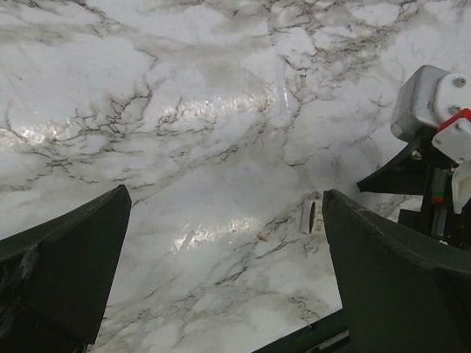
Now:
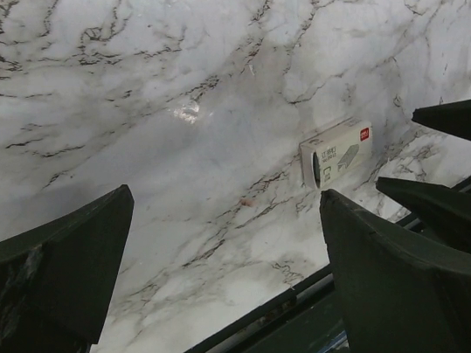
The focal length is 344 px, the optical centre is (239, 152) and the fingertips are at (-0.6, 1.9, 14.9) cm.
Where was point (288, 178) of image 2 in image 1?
[294, 222]
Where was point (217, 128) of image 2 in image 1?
[238, 179]
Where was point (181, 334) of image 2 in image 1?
[214, 349]
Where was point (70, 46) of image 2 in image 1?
[152, 126]
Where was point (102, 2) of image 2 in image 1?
[171, 102]
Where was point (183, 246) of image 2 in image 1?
[216, 267]
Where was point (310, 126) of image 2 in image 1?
[308, 183]
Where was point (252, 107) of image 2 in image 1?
[262, 166]
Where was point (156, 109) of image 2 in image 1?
[199, 164]
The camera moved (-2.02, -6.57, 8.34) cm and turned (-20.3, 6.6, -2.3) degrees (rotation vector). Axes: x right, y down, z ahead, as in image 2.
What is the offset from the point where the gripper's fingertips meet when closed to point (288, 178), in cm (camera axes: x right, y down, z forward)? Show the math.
In image 1: (294, 222)
Lens distortion: small
Corrected for the turn = (294, 222) rotated by (20.3, -6.6, 2.3) degrees = (253, 100)
Disparity in y = 100 - 178 = -78 px
Pixels from centre = 100 - 152 = -52 px
Depth = (focal length · move down - pixels from centre · move ahead) / disparity = (344 · (-6.57) - (-52) · 8.34) / (-78) = (-2260.08 - (-433.68)) / (-78) = -1826.4 / (-78) = 23.4 cm
Right of the camera = (x - centre x) · depth / focal length = (288 - 239) · 23.4 / 344 = 3.3 cm
Down from the camera = (y - centre y) · depth / focal length = (178 - 152) · 23.4 / 344 = 1.8 cm
From the fingertips = (right, down, depth) - fingertips = (3.3, 1.8, 23.4) - (-0.6, 1.9, 14.9) = (3.9, -0.1, 8.5) cm
Between the fingers? no
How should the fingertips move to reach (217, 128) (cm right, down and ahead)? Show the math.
In image 1: (238, 179)
Lens distortion: small
Corrected for the turn = (238, 179) rotated by (20.3, -6.6, 2.3) degrees = (198, 53)
Disparity in y = 53 - 128 = -75 px
Pixels from centre = 53 - 152 = -99 px
Depth = (focal length · move down - pixels from centre · move ahead) / disparity = (344 · (-6.57) - (-99) · 8.34) / (-75) = (-2260.08 - (-825.66)) / (-75) = -1434.42 / (-75) = 19.1 cm
Right of the camera = (x - centre x) · depth / focal length = (217 - 239) · 19.1 / 344 = -1.2 cm
Down from the camera = (y - centre y) · depth / focal length = (128 - 152) · 19.1 / 344 = -1.3 cm
From the fingertips = (right, down, depth) - fingertips = (-1.2, -1.3, 19.1) - (-0.6, 1.9, 14.9) = (-0.6, -3.2, 4.2) cm
Between the fingers? no
